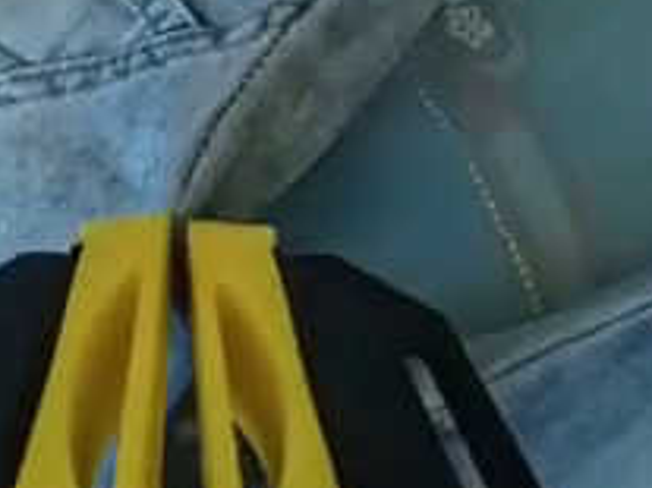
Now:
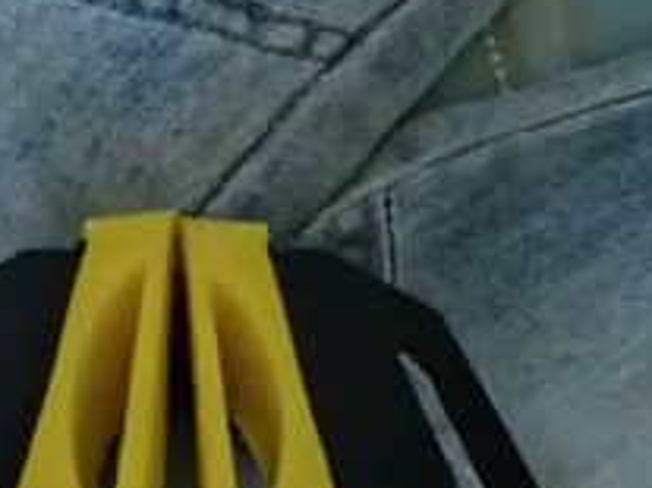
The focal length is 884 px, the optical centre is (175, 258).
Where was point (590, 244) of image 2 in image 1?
[600, 421]
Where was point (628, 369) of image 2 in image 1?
out of view
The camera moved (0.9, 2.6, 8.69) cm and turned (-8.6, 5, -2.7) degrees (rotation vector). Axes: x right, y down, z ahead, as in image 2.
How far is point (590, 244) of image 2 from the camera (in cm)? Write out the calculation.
Same point in image 1: (600, 421)
Lens distortion: too large to triangulate
Depth by eye ≈ 25.7 cm
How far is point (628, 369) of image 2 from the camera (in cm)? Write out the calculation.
Same point in image 1: out of view, so can't triangulate
Depth by eye ≈ 25.4 cm
